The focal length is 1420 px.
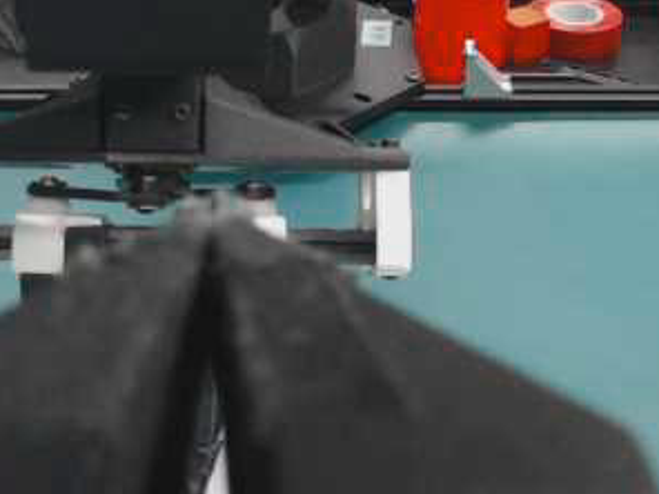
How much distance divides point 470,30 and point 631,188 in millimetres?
153

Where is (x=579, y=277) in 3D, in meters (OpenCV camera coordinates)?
(0.118, 0.014, 0.685)

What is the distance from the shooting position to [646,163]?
778 millimetres

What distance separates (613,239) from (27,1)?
424mm

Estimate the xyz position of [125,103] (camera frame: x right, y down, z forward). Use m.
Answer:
(-0.057, -0.041, 0.397)

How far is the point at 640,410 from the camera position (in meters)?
0.61

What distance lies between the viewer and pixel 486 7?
84.3 cm

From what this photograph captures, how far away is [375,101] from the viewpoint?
81.0 centimetres

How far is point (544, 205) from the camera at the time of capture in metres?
0.74

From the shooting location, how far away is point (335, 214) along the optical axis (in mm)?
720

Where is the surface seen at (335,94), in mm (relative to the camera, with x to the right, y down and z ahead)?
(3, -88, 817)

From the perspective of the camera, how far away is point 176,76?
1.287ft

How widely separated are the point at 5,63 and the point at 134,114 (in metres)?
0.48

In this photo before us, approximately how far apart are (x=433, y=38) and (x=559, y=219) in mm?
174

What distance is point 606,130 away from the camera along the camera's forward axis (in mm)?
810

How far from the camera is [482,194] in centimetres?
74.7
